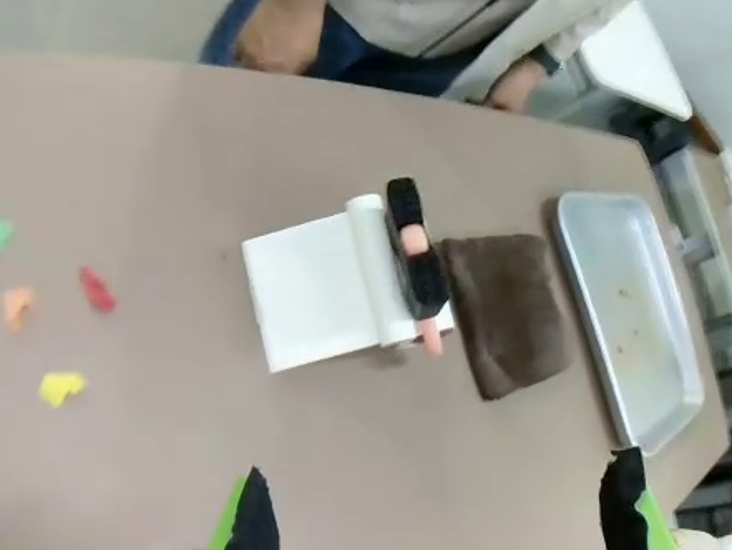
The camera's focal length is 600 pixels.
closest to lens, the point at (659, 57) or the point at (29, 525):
the point at (29, 525)
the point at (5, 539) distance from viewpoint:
288mm
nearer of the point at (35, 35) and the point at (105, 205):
the point at (105, 205)
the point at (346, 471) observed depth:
452mm
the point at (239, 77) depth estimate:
508mm
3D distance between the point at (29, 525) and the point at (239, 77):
394mm
